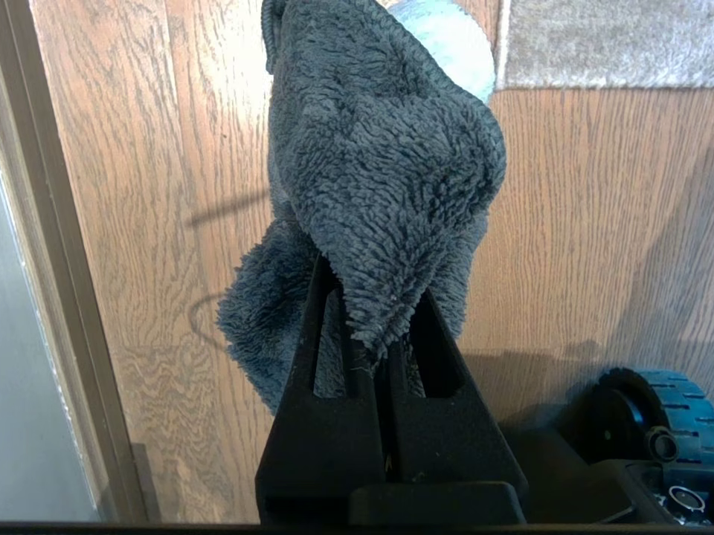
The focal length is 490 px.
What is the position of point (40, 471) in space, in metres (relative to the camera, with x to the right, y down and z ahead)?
(-0.305, 0.197, 0.441)

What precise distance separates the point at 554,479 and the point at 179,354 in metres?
0.401

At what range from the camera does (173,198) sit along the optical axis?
1.541ft

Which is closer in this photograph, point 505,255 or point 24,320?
point 24,320

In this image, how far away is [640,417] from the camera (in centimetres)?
47.7

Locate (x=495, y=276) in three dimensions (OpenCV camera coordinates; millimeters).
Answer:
(144, 10, 520)

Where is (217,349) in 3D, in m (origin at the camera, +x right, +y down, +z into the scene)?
(-0.160, 0.094, 0.544)

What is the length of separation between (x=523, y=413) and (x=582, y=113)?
344 millimetres

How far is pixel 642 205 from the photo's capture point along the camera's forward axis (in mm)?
494

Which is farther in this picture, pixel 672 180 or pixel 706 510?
pixel 672 180

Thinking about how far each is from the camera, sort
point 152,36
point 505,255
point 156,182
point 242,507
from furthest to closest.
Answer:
point 242,507 > point 505,255 > point 156,182 > point 152,36

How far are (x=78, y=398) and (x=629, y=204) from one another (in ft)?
1.951

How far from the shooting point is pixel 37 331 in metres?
0.435

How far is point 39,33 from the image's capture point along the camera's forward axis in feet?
1.324

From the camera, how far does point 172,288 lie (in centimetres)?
51.0

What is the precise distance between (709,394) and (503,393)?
9.40 inches

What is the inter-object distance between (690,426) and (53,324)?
600 mm

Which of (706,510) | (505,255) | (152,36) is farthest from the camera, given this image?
(505,255)

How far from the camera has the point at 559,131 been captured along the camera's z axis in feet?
1.520

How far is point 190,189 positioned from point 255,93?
0.114m

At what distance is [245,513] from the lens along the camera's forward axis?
649mm

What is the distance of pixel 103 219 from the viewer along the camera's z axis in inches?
18.69

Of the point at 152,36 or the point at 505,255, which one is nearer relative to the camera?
the point at 152,36
